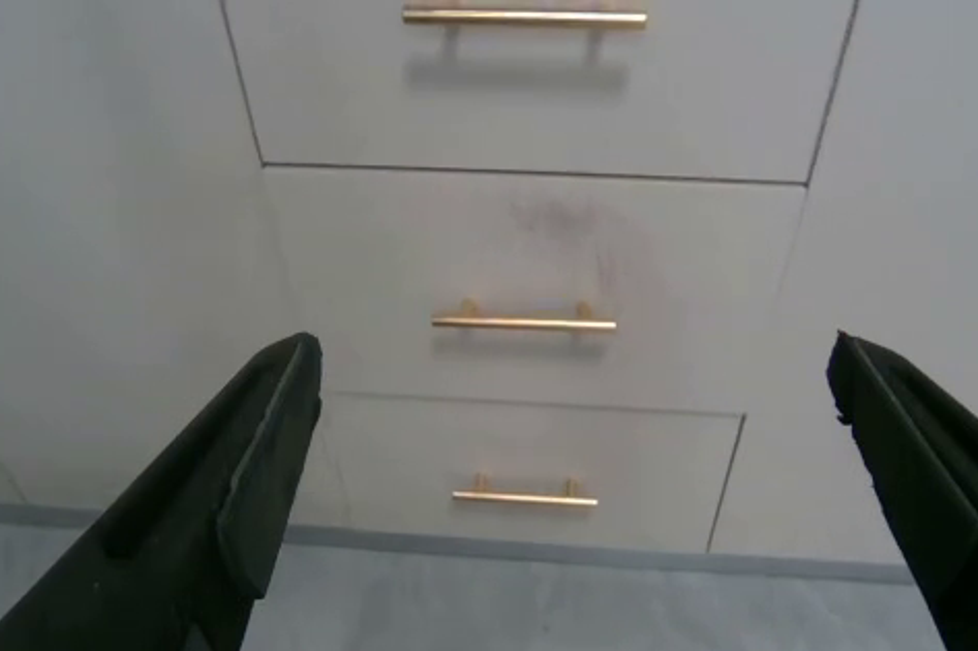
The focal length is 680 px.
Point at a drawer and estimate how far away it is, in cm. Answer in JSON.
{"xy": [687, 96], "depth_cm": 43.0}
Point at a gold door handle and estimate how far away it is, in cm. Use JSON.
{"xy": [480, 494], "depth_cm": 65.9}
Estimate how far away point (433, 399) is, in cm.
61.2
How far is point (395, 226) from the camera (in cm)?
50.7
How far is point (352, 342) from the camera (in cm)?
58.3
